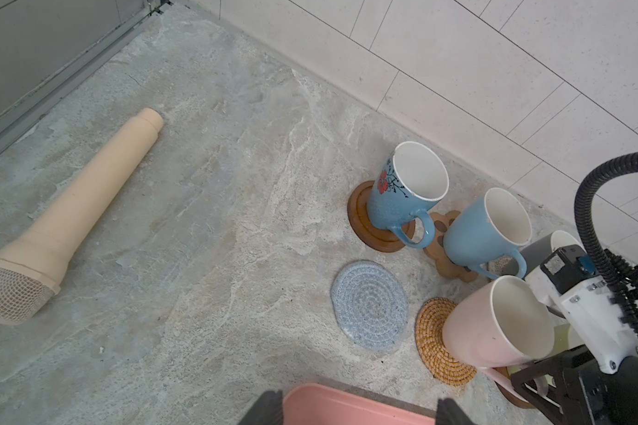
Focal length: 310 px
(1) How far apart sideways are the gripper tips and the pink mug located at column 496, row 333, and in what direction?
(1) right: 13.8 cm (2) left: 13.8 cm
Solution: 1
(2) How far apart sideways are the gripper tips and the rattan coaster located at column 434, row 342, and in what direction?
(1) right: 10.4 cm (2) left: 10.4 cm
Solution: 1
(3) How far forward until the jaws are level with the pink mug located at column 496, row 333?
(1) 3.5 cm (2) 7.6 cm (3) 1.6 cm (4) 16.7 cm
Solution: 4
(4) What's the remaining forward stroke to the rattan coaster located at column 434, row 342?
(1) 24.3 cm (2) 41.8 cm
Solution: 1
